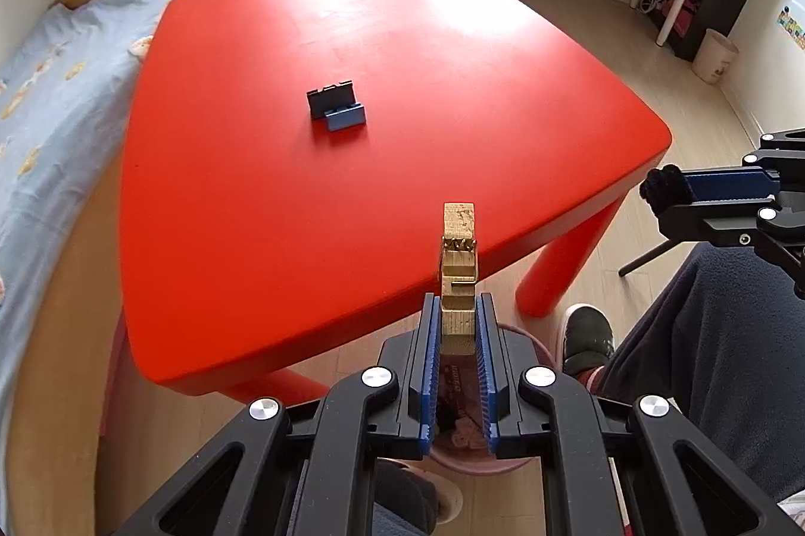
(1) For a two-finger grasp, how wide is the wooden clothespin?
Solution: Around 1.3 centimeters.
(2) For this image, determine the depth of the wooden clothespin.
Solution: Around 13.3 centimeters.
